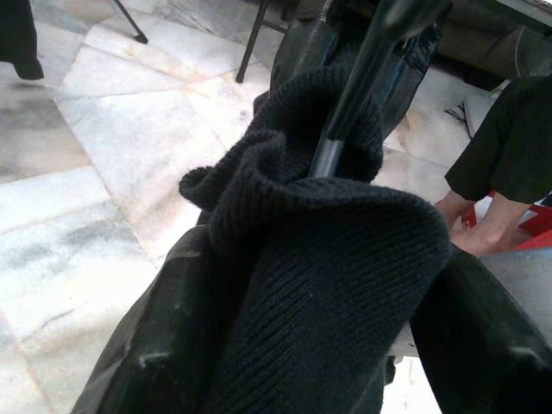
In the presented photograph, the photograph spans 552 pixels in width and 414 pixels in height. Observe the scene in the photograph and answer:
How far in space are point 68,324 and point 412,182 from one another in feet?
3.179

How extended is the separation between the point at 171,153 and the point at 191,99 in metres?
0.205

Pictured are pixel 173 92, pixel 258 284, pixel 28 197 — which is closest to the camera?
pixel 258 284

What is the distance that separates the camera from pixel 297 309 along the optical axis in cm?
6.0

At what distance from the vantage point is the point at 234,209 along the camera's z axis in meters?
0.061

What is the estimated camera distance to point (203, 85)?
3.489 feet

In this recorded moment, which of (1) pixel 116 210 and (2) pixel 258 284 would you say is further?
(1) pixel 116 210

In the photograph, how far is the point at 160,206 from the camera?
847 millimetres

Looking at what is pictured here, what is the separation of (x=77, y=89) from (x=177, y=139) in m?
0.306

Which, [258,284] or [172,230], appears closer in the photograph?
[258,284]

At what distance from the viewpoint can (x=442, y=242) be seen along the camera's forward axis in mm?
63

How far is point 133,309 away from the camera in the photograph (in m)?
0.070

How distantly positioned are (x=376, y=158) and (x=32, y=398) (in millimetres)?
784

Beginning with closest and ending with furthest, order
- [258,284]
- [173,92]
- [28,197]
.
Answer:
[258,284] < [28,197] < [173,92]

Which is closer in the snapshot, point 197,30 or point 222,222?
point 222,222

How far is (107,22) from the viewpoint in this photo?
43.06 inches

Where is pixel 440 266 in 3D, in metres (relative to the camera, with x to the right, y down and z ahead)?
(0.030, 0.011, 0.065)

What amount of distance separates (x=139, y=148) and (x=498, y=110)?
83.7 centimetres

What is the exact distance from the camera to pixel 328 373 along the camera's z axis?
0.064 m

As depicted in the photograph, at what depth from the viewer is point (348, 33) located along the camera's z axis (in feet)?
0.326

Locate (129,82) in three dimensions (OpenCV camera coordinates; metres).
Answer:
(-0.432, -0.358, 1.001)

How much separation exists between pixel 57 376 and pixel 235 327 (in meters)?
0.756

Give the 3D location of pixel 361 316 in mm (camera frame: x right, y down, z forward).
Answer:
(15, 20, 64)
